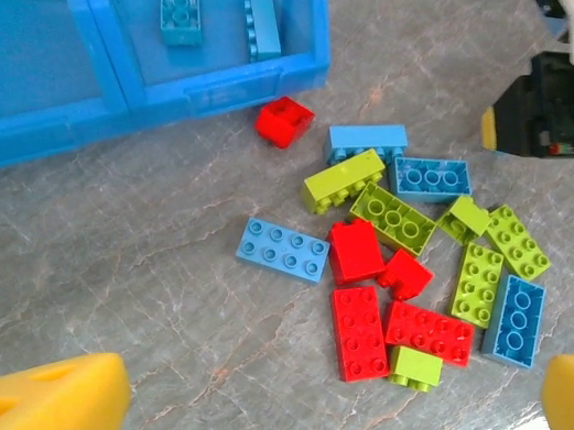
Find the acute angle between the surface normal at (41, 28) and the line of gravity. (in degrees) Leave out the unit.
1
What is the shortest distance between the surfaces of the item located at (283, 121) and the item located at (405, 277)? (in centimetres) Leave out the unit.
12
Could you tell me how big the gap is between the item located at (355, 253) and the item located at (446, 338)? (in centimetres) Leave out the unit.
2
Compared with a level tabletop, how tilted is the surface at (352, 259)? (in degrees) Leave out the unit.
1
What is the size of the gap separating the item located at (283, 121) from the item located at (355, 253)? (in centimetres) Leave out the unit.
8
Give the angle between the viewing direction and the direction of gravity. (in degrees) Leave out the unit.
20
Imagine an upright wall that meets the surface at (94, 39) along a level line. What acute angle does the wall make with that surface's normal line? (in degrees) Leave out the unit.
60
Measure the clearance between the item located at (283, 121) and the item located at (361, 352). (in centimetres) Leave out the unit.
12
